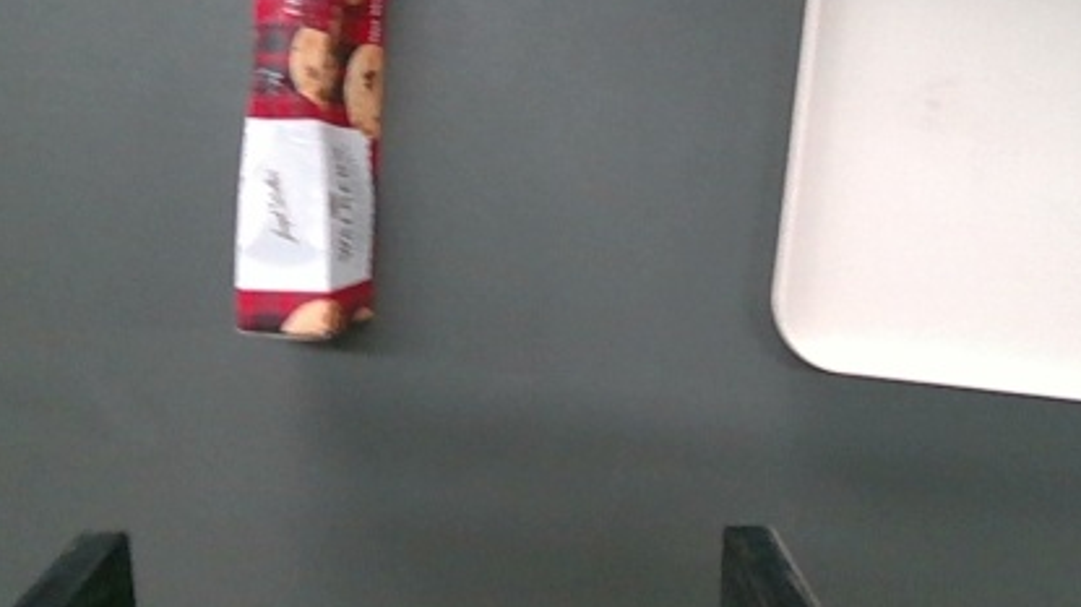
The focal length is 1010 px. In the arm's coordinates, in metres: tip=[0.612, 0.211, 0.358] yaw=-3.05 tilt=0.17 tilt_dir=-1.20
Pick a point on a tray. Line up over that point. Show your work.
Tray: at (1064, 102)
Where the gripper would land: (499, 317)
Error right in the image ≈ 0.270 m
Error up in the image ≈ 0.099 m
Image right, in the arm's axes = (cos(yaw), sin(yaw)) = (cos(-3.05), sin(-3.05)) = (-0.996, -0.091)
Image up, in the arm's axes = (-sin(yaw), cos(yaw)) = (0.091, -0.996)
Move = error right × image right + error up × image up = 0.270 × (-0.996, -0.091) + 0.099 × (0.091, -0.996) = (-0.260, -0.123) m
Target = tip + move = (0.612, 0.211) + (-0.260, -0.123) = (0.352, 0.088) m
Distance to move = √((-0.260)² + (-0.123)²) = 0.288 m
Lined up before moving (within 0.02 m)? 0.288 ≥ 0.02, so no
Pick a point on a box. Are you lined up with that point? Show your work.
Box: at (311, 61)
Where the gripper would land: (499, 317)
Error right in the image ≈ -0.070 m
Error up in the image ≈ 0.112 m
Image right, in the arm's axes = (cos(yaw), sin(yaw)) = (cos(-3.05), sin(-3.05)) = (-0.996, -0.091)
Image up, in the arm's axes = (-sin(yaw), cos(yaw)) = (0.091, -0.996)
Move = error right × image right + error up × image up = -0.070 × (-0.996, -0.091) + 0.112 × (0.091, -0.996) = (0.080, -0.105) m
Target = tip + move = (0.612, 0.211) + (0.080, -0.105) = (0.692, 0.106) m
Distance to move = √(0.080² + (-0.105)²) = 0.132 m
Lined up (within 0.02 m)? 0.132 ≥ 0.02, so no
